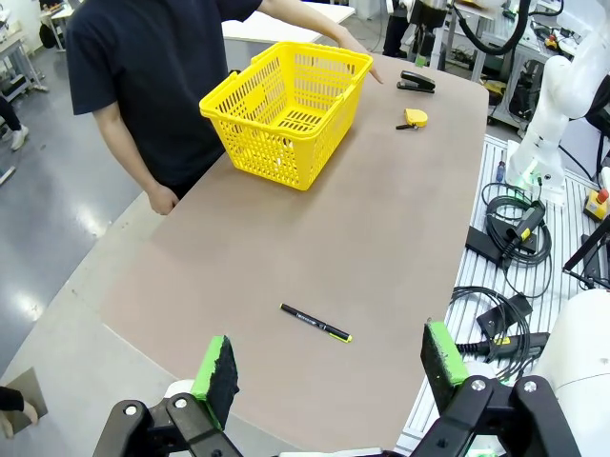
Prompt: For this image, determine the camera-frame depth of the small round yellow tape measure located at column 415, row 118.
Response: 85.7 cm

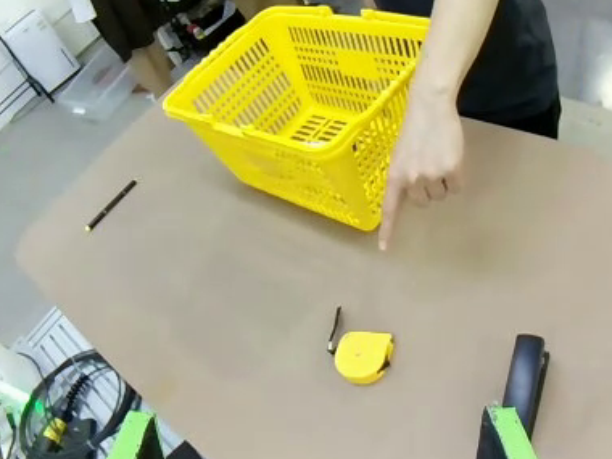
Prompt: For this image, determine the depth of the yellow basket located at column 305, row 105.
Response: 97.9 cm

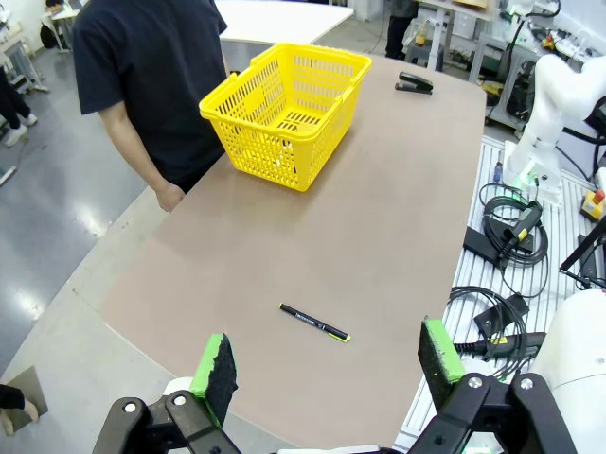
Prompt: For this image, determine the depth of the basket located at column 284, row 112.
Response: 89.9 cm

